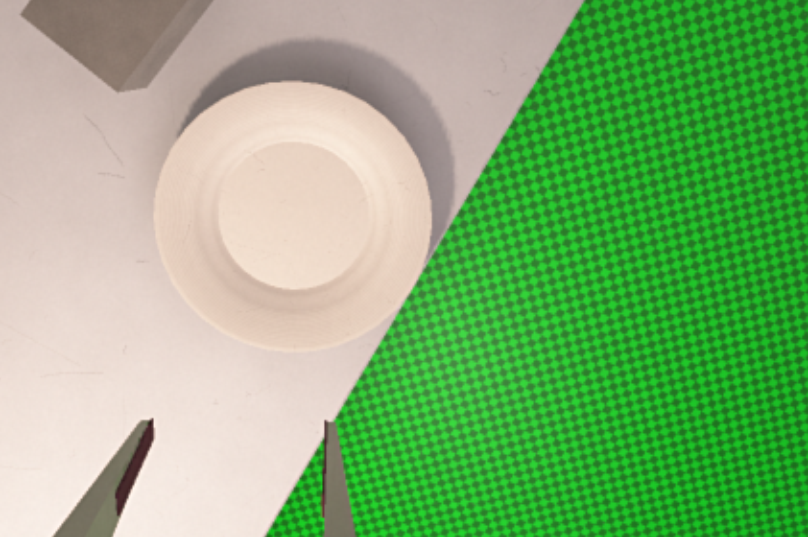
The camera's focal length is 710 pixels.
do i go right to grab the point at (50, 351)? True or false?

false

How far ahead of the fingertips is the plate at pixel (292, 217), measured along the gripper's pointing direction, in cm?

approximately 24.0 centimetres

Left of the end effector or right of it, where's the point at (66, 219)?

left

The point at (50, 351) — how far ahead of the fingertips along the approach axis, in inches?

approximately 9.5 inches

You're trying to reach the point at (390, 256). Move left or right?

right

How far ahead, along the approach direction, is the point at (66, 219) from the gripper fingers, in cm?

approximately 24.5 centimetres

